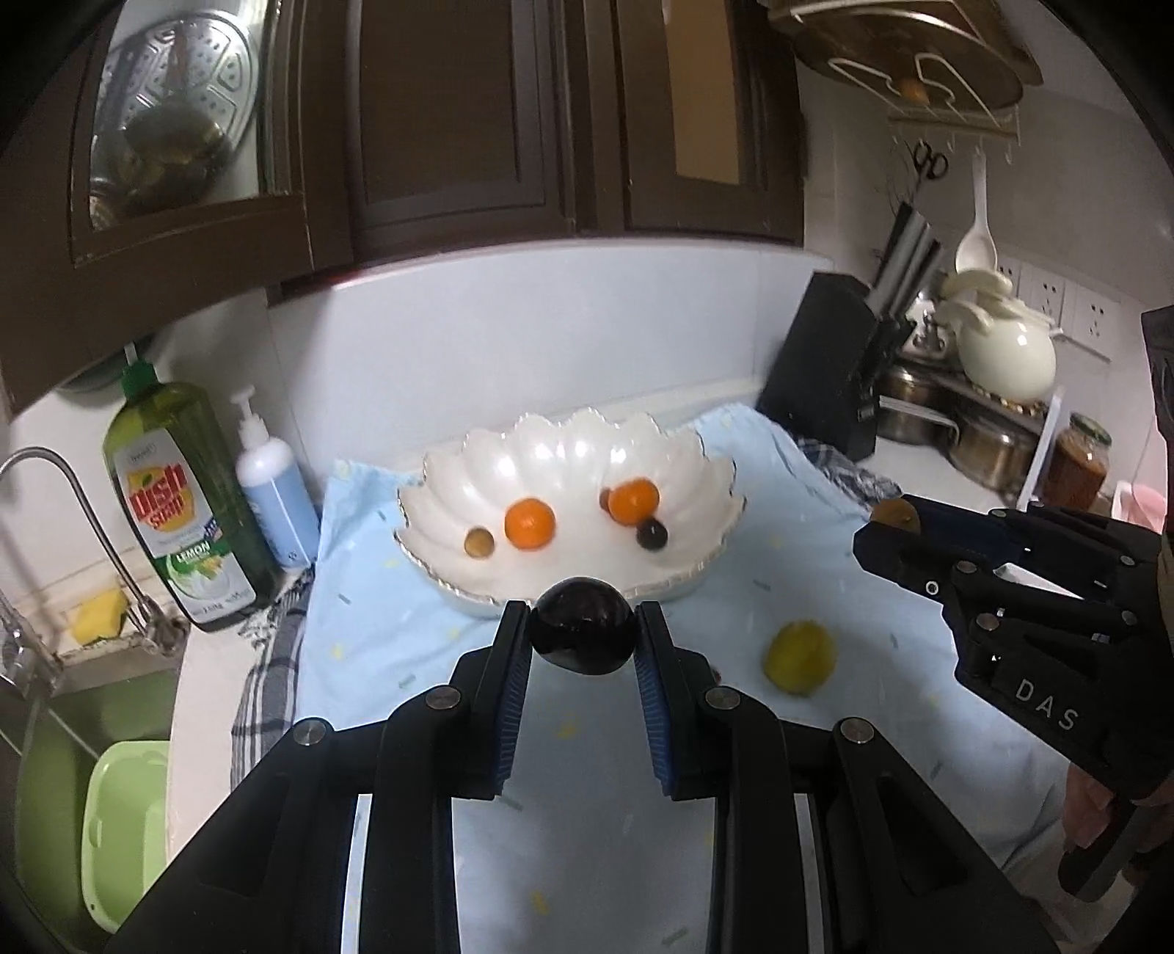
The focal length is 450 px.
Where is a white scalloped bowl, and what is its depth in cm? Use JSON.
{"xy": [560, 465], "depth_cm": 47.4}
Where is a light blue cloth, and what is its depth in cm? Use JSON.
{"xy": [552, 875], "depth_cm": 17.4}
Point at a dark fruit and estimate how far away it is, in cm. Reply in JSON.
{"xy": [580, 627], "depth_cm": 10.8}
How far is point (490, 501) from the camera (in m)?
0.443
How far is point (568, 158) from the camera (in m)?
0.467
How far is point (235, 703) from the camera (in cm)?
24.9
